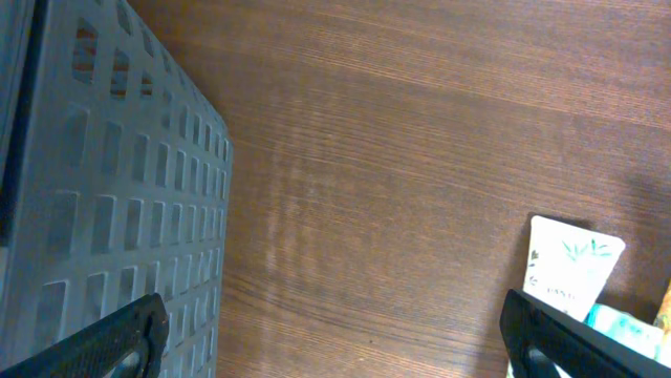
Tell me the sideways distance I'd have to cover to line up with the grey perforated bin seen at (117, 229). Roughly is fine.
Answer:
Estimate: 108 mm left.
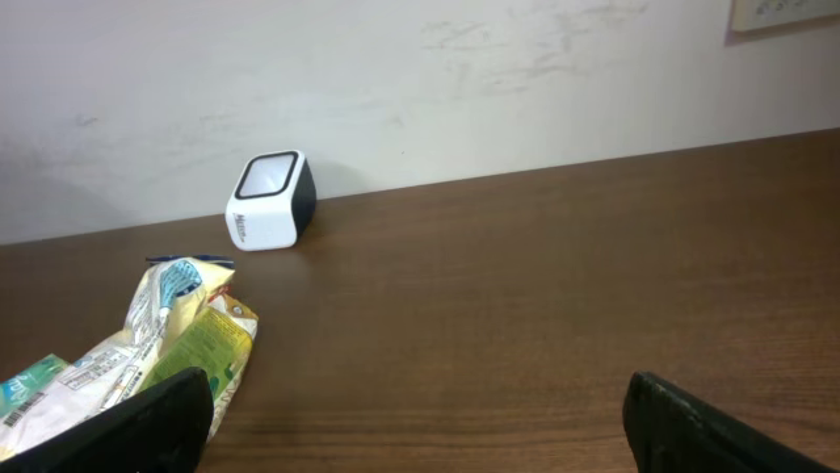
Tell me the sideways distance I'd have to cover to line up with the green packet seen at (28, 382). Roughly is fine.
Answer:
Estimate: 305 mm left.
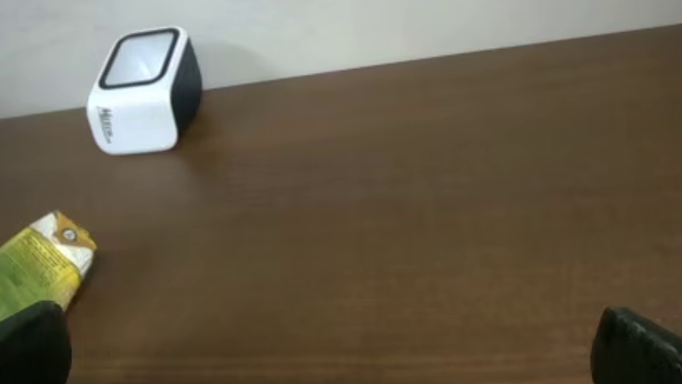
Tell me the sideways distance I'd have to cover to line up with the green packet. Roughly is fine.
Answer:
Estimate: 184 mm left.
